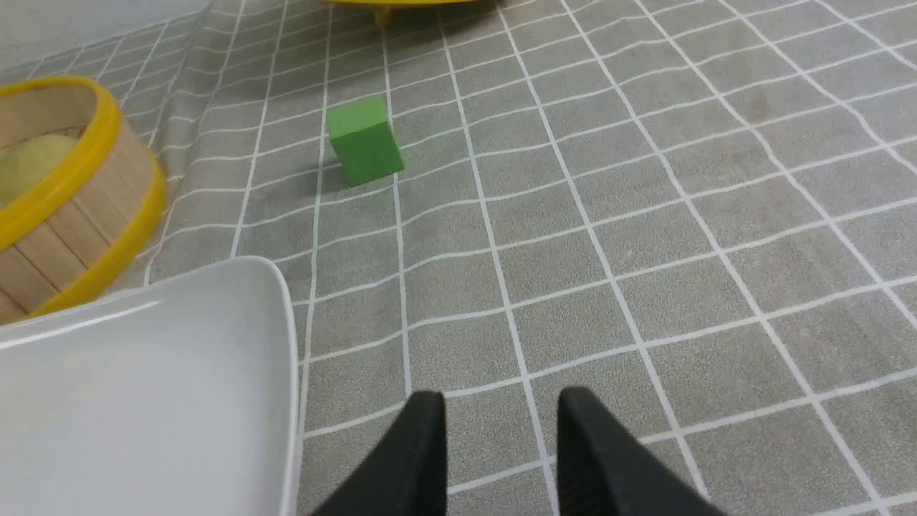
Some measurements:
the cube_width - 3.6 cm
